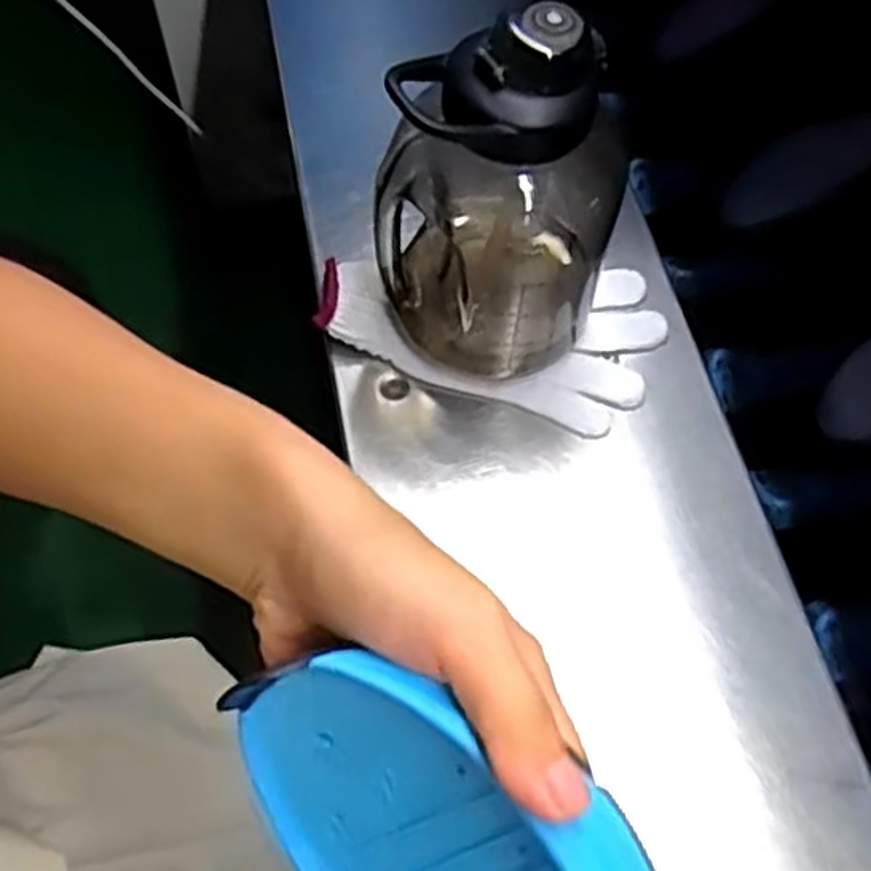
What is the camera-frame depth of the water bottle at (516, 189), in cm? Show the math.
Edge pixels: (537, 0), (501, 380)
Real size parallel to the image plane ~ 21.4 cm
Apparent size = sqrt((537 - 501)**2 + (380 - 0)**2) = 382 px
Focal length ~ 970 px
Depth = focal length * real size / apparent size = 970 * 21.4 / 382 = 54.3 cm
